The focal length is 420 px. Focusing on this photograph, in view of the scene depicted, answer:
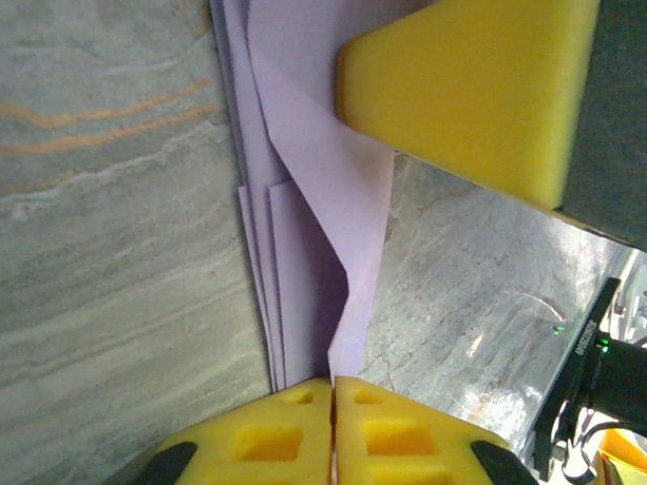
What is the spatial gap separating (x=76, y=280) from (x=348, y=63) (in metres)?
0.06

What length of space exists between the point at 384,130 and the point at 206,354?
0.160 ft

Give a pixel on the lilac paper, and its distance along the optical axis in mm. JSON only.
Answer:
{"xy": [319, 202], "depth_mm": 80}

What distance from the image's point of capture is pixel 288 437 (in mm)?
71

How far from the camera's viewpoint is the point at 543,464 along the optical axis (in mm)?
298

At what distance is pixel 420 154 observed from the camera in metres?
0.07

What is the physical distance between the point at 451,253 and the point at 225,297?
0.274 ft

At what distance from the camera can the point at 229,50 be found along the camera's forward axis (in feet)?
0.20

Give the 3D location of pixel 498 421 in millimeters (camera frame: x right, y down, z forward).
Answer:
(90, 92, 210)

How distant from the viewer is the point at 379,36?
0.220ft

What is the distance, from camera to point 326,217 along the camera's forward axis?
0.08 m

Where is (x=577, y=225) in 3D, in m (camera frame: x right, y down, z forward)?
(0.040, -0.003, 0.065)

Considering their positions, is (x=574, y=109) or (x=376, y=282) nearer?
(x=574, y=109)

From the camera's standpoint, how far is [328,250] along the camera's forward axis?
84 mm

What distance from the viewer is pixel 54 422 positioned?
54 mm

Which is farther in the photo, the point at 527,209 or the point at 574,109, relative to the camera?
the point at 527,209

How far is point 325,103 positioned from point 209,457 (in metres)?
0.06
